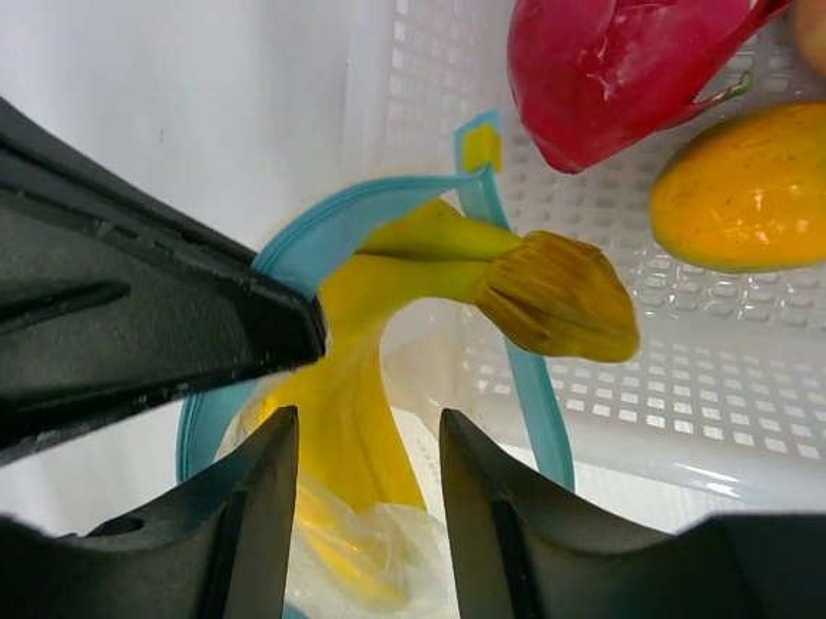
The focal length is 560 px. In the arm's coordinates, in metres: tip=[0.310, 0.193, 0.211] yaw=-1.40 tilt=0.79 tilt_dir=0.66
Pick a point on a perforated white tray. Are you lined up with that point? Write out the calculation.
Perforated white tray: at (717, 411)
Spot straight below the gripper: (491, 341)
Error right in the image ≈ 0.096 m
Error up in the image ≈ -0.022 m
Image right, in the arm's axes = (cos(yaw), sin(yaw)) = (cos(-1.40), sin(-1.40)) = (0.170, -0.985)
Image up, in the arm's axes = (-sin(yaw), cos(yaw)) = (0.985, 0.170)
Move = error right × image right + error up × image up = 0.096 × (0.170, -0.985) + (-0.022) × (0.985, 0.170) = (-0.005, -0.098) m
New position = tip + move = (0.310, 0.193) + (-0.005, -0.098) = (0.305, 0.095) m
Length of the move = √((-0.005)² + (-0.098)²) = 0.098 m
Lined up (within 0.02 m)? 0.098 ≥ 0.02, so no
